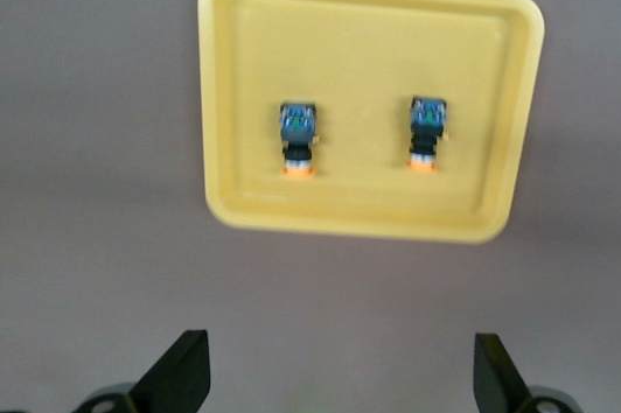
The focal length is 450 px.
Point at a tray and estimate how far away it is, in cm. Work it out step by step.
Location: (239, 74)
Edges: (200, 93), (527, 119)
Size in pixels = sqrt((527 - 200)^2 + (119 - 93)^2) = 328 px
Real size: about 33.7 cm
Distance = focal length * real size / size in pixels = 450 * 33.7 / 328 = 46.2 cm
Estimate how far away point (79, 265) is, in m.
0.544
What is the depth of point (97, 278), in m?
0.550
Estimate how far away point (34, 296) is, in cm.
55.7
